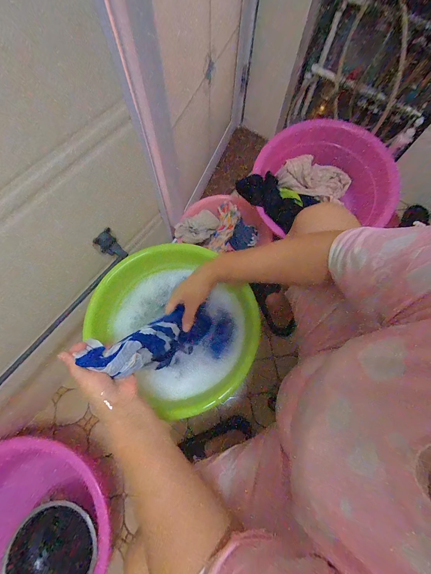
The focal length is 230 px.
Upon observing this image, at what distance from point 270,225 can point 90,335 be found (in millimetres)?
575

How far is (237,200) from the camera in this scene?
0.843m

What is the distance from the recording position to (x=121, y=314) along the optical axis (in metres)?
0.506

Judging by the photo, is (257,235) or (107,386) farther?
(257,235)

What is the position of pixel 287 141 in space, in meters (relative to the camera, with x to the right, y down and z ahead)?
(0.246, -0.498, 0.793)

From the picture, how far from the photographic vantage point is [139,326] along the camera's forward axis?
517 mm

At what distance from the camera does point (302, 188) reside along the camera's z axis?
0.780 meters

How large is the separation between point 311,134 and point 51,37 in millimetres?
696

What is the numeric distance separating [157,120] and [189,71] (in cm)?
14.7

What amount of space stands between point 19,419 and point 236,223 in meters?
0.882

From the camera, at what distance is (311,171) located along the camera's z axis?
0.763 meters

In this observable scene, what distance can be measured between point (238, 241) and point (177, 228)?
226 millimetres

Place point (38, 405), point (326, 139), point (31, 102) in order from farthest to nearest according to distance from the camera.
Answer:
point (326, 139) → point (38, 405) → point (31, 102)

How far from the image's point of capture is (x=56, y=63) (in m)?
0.361

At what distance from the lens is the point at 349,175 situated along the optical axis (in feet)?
2.658

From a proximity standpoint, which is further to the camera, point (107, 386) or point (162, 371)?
point (162, 371)

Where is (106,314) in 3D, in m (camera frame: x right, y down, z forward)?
(-0.230, 0.059, 0.492)

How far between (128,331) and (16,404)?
0.444m

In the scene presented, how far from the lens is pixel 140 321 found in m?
0.519

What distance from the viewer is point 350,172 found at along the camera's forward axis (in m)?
0.806

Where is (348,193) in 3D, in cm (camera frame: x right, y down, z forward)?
(46.5, -32.7, 81.1)

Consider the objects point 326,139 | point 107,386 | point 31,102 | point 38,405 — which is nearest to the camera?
point 107,386
